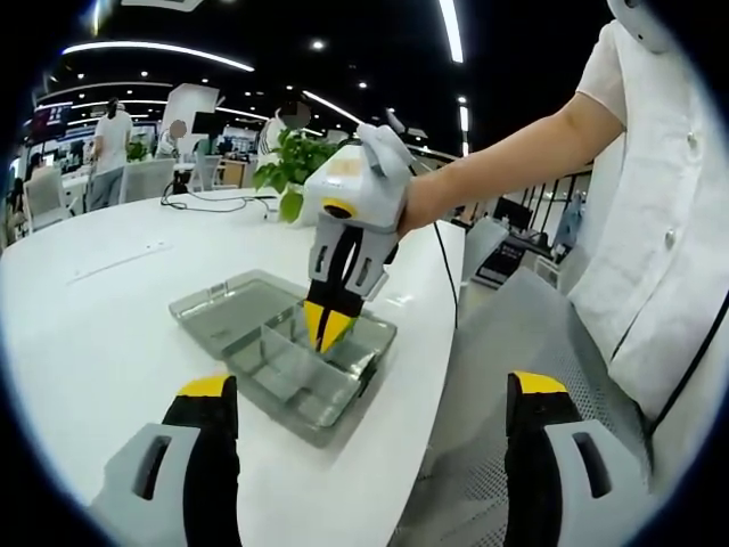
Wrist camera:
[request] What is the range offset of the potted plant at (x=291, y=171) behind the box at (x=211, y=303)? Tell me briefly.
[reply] I'd say 37.6 cm.
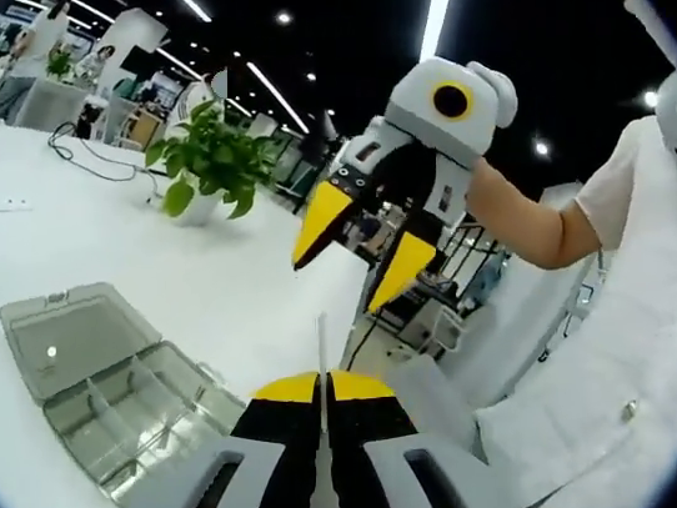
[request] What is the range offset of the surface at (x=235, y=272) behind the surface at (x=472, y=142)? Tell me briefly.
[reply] I'd say 40.1 cm.
